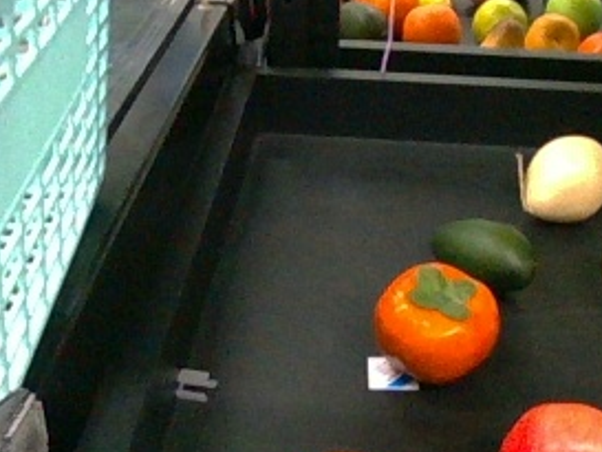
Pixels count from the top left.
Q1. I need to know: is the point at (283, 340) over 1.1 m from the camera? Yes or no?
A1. no

